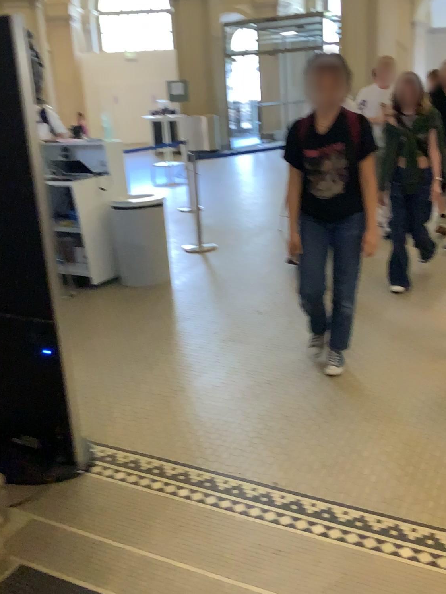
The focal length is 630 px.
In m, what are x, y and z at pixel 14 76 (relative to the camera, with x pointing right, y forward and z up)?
(-0.76, 2.31, 0.81)

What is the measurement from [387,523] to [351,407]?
0.86 metres

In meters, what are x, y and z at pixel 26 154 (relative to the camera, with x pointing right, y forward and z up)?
(-0.73, 2.36, 0.53)

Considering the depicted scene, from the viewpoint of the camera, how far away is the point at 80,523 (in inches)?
95.1

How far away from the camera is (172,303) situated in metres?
4.74

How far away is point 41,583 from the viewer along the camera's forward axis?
215cm

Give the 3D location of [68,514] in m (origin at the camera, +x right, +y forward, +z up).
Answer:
(-0.59, 2.47, -0.83)

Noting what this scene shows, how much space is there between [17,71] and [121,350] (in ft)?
6.59

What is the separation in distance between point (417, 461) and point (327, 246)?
3.94 ft

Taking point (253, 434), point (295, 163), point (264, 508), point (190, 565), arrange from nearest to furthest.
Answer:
1. point (190, 565)
2. point (264, 508)
3. point (253, 434)
4. point (295, 163)

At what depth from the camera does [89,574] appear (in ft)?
7.10

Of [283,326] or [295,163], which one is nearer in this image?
[295,163]

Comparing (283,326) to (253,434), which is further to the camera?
(283,326)

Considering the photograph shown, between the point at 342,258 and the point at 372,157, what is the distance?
0.64 meters

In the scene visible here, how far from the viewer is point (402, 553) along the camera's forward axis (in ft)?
7.02

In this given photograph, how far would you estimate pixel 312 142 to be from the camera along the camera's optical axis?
10.2ft

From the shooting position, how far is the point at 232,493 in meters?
2.52

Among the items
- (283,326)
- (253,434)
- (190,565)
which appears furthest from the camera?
(283,326)

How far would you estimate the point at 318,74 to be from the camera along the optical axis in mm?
2987

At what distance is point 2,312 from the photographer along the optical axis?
107 inches

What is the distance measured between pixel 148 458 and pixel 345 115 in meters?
1.87

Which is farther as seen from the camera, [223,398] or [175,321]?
[175,321]

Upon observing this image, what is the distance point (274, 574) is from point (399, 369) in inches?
65.4
